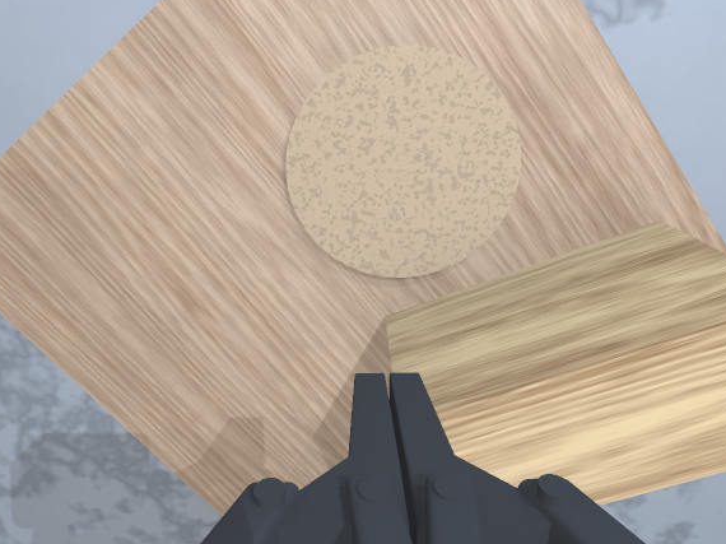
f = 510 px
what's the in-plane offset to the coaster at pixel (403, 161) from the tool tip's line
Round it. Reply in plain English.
2 centimetres to the right and 4 centimetres up, roughly.

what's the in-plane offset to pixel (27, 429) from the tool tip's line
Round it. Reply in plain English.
17 centimetres to the left and 10 centimetres down, roughly.

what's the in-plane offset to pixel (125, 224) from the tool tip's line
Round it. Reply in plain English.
10 centimetres to the left and 1 centimetre up, roughly.

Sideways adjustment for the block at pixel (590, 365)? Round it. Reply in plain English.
Roughly 7 centimetres to the right for the block at pixel (590, 365).

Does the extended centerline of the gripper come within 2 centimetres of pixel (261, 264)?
no

